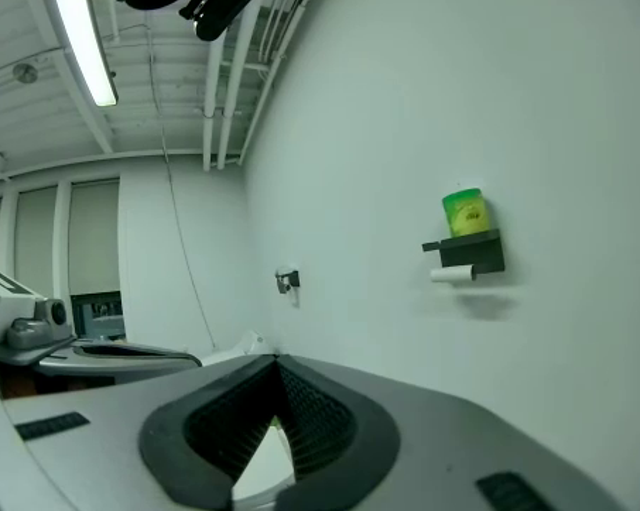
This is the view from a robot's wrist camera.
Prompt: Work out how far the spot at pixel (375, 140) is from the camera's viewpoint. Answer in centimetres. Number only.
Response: 74.1

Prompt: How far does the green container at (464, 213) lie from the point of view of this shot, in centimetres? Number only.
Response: 44.0

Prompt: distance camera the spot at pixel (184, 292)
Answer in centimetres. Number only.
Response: 202.8

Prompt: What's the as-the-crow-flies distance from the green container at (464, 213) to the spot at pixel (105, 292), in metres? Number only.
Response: 3.251

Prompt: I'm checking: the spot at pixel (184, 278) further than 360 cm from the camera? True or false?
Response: false

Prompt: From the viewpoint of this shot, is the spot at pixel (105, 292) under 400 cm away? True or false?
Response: true

